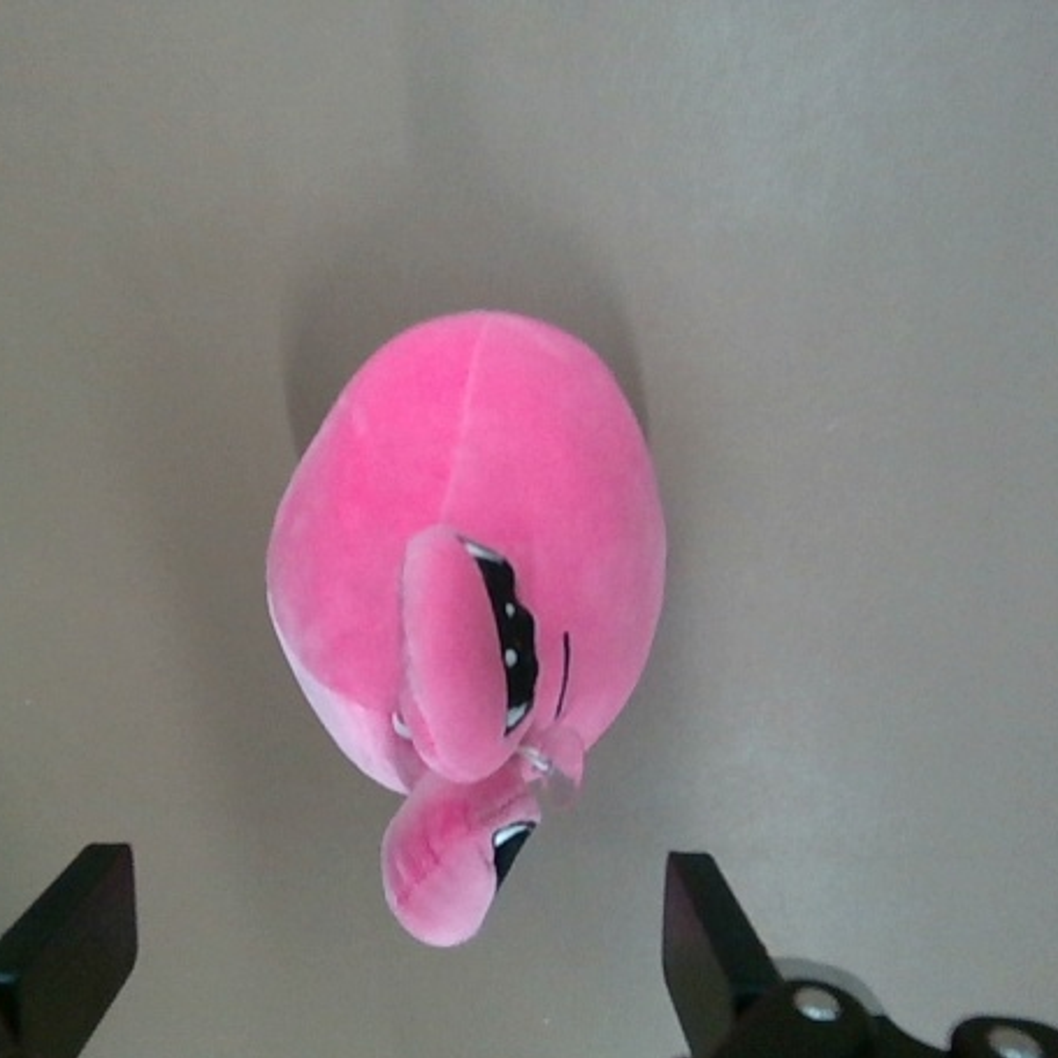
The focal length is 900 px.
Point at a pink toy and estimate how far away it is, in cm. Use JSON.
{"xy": [467, 544], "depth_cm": 23.4}
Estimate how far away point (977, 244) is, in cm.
31.5
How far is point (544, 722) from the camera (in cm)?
27.1
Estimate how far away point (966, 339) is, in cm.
32.6
